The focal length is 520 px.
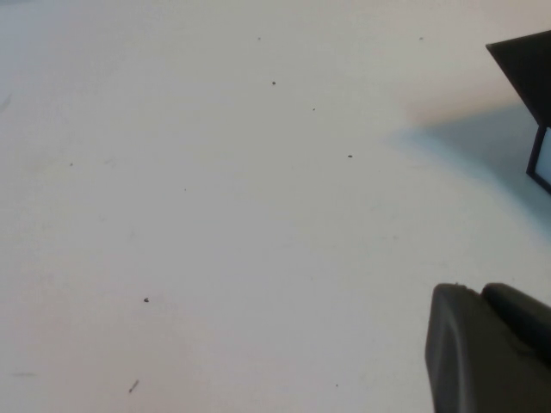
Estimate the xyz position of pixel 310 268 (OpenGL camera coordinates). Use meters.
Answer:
(0.021, -0.030, -0.286)

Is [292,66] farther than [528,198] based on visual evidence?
Yes

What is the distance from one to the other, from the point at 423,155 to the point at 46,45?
41.0cm

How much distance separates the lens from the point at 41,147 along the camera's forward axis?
0.409 metres

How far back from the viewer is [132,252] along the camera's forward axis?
0.316m

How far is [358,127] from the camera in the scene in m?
0.372

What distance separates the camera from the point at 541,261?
0.868ft

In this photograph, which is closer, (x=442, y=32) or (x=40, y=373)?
(x=40, y=373)

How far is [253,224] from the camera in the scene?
31.7 cm

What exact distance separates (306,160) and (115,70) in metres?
0.226

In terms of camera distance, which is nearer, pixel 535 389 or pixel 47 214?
pixel 535 389

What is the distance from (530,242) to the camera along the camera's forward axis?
27.5 centimetres

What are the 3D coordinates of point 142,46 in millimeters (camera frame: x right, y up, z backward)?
(-125, 162, -506)

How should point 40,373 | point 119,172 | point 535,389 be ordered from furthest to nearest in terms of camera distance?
point 119,172
point 40,373
point 535,389

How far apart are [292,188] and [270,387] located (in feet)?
0.447

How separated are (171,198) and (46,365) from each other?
4.97 inches

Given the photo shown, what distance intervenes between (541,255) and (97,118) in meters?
0.336

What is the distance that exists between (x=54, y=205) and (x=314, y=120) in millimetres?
193

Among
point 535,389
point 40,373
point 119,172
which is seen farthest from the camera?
point 119,172

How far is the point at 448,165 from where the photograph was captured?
32.8cm

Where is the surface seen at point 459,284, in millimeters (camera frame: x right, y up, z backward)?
(94, -36, -264)

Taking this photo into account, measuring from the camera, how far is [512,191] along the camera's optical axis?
0.996 feet

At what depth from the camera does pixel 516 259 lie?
0.880 feet
